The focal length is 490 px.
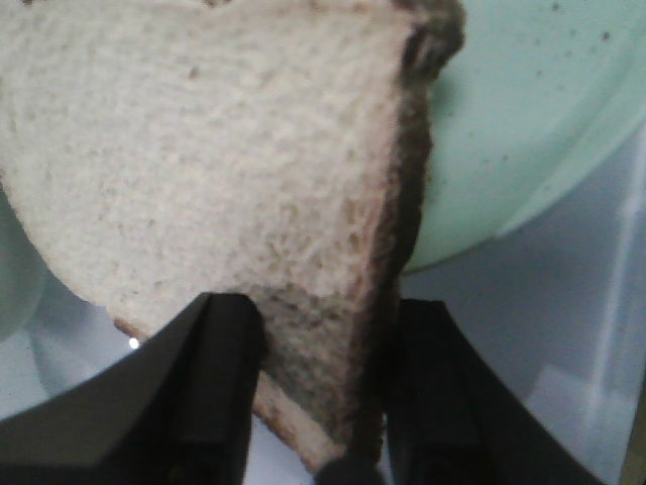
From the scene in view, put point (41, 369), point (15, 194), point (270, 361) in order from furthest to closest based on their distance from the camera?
point (41, 369), point (15, 194), point (270, 361)

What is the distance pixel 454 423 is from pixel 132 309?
10.3cm

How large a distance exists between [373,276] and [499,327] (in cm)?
5.4

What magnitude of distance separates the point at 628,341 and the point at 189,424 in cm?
9.3

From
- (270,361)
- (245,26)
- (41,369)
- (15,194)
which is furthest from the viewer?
(41,369)

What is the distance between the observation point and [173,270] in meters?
0.12

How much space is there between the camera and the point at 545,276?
11.6 centimetres

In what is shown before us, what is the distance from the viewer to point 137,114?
0.357 feet

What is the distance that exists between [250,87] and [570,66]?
0.06 metres

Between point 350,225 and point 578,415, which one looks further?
point 578,415

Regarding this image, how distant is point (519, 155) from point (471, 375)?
50 millimetres

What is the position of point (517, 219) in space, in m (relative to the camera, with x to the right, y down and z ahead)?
(0.044, 0.000, 0.112)

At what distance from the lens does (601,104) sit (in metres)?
0.10

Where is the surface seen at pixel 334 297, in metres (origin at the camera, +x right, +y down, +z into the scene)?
(0.002, 0.015, 0.094)

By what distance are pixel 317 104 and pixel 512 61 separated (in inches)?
1.96

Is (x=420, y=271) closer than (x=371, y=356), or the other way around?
(x=371, y=356)

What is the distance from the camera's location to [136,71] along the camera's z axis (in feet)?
0.34

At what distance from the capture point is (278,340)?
10.8cm

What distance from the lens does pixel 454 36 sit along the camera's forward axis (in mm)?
72

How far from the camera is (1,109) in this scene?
0.14 metres

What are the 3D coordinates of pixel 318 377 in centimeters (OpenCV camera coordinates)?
(-0.1, 3.3, 10.3)

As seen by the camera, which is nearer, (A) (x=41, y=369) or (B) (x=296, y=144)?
(B) (x=296, y=144)

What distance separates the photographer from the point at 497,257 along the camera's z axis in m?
0.12
